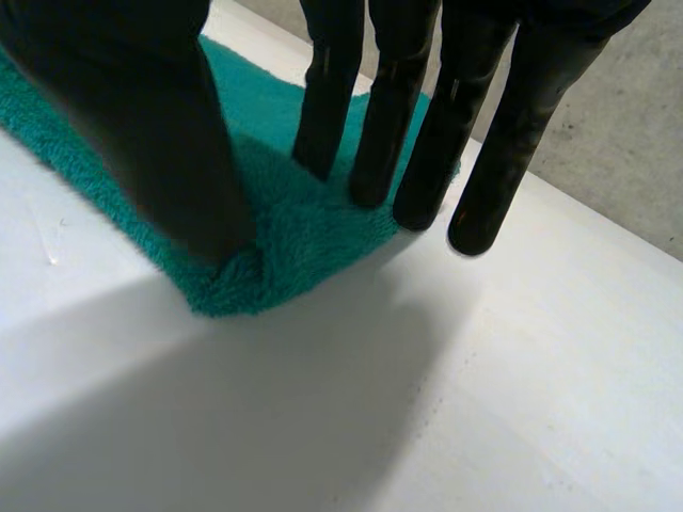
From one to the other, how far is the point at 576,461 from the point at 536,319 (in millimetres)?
82

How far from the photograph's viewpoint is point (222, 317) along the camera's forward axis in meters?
0.13

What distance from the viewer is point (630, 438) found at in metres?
0.17

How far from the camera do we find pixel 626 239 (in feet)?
1.66

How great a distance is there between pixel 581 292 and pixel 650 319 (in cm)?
6.6

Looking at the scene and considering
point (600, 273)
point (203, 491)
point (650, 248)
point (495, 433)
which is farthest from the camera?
point (650, 248)

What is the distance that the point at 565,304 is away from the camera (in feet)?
0.81

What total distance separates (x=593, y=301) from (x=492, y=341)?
0.461 ft

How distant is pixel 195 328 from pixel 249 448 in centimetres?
3.8

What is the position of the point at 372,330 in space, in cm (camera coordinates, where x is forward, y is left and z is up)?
(15.3, -1.3, -2.8)

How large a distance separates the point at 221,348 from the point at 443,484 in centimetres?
7.2

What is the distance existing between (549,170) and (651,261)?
19.4 cm

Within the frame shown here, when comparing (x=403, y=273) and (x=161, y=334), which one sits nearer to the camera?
(x=161, y=334)

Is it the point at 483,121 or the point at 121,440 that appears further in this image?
the point at 483,121

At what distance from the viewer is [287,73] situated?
45.7 centimetres

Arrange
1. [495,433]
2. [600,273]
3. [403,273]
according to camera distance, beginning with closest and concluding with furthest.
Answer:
[495,433], [403,273], [600,273]

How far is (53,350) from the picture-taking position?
10.2 centimetres

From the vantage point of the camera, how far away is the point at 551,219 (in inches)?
16.24

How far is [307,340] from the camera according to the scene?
0.14 m

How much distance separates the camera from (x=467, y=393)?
0.15 m

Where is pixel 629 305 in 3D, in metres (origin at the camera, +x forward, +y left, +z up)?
(0.299, -0.209, -0.038)

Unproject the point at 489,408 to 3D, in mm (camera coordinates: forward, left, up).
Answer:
(146, -53, -54)
